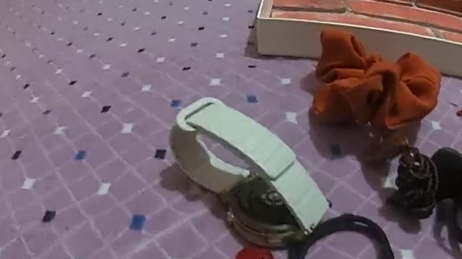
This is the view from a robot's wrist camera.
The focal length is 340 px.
If x-coordinates increased from the right edge toward the left edge, would the white-strap watch have a lower x-coordinate than the orange scrunchie?
no
If each half of the frame held a separate inventory, which half's inventory, left or right, would be missing the orange scrunchie?
left
